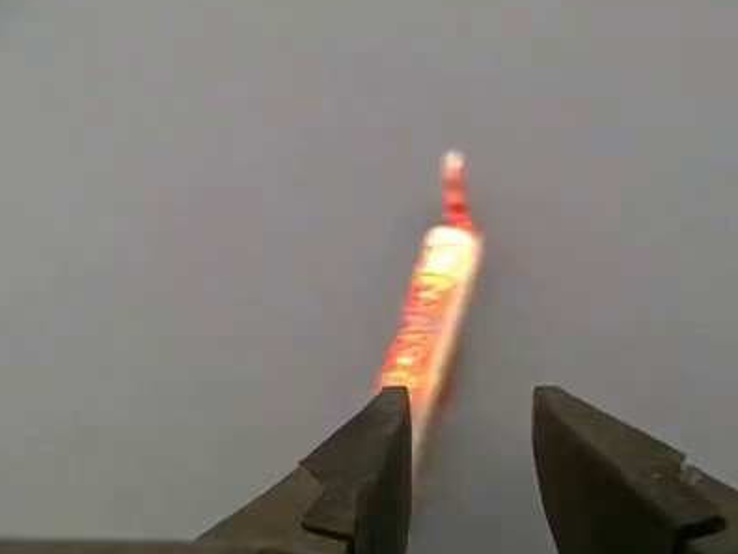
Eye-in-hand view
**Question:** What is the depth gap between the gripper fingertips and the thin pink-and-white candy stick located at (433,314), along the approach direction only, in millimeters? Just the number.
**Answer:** 27

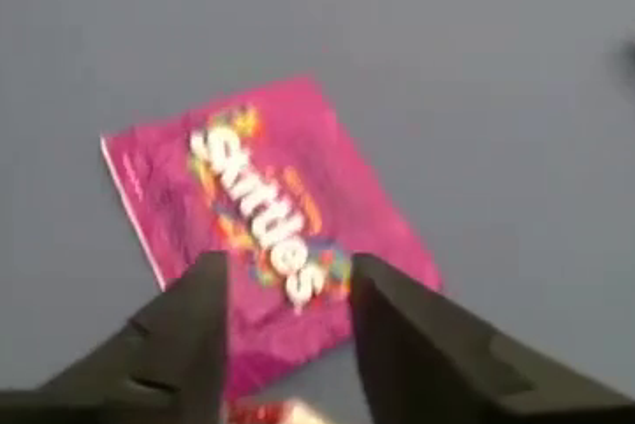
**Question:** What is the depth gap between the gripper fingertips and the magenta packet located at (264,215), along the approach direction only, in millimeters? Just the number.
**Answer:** 56

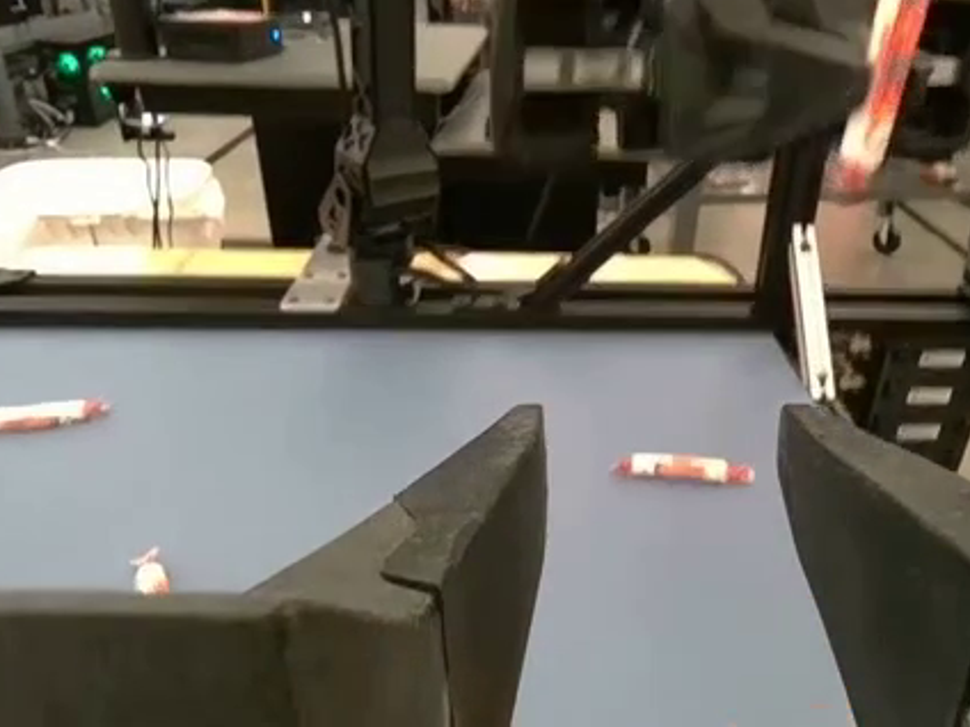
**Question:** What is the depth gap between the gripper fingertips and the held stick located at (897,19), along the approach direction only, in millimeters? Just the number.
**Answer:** 104

